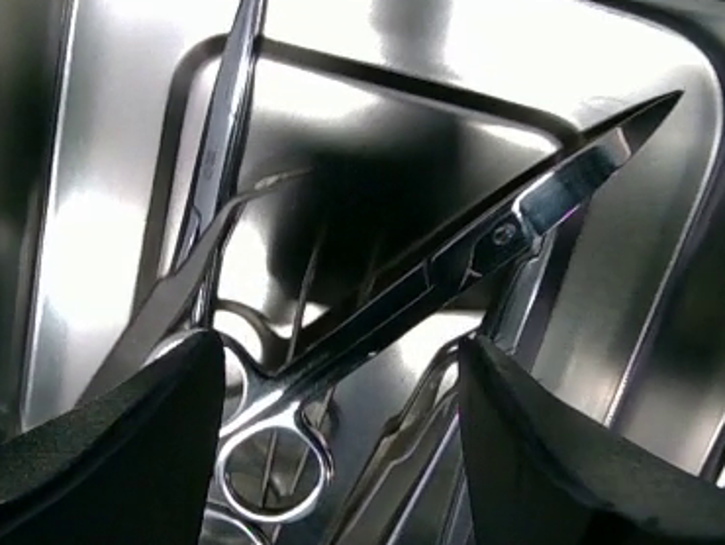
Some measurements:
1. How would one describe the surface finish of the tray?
The tray has a smooth, shiny metallic finish with bright reflections.
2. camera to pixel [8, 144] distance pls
Approximately 161mm
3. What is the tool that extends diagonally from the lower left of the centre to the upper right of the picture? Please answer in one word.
Scissors
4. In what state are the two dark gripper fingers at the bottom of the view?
Open, spread apart
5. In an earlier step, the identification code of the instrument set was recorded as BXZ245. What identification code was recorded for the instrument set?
BXZ245
